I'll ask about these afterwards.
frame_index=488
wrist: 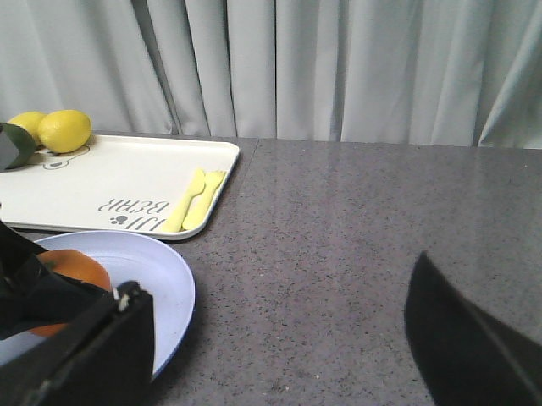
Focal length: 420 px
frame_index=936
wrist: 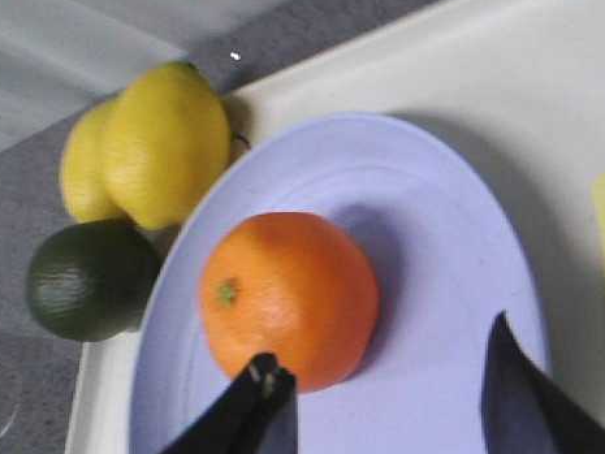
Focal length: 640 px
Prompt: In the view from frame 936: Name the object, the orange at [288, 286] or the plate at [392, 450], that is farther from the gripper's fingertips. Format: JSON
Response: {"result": "plate"}

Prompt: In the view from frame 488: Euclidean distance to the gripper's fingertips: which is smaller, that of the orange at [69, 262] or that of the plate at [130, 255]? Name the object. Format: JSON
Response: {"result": "orange"}

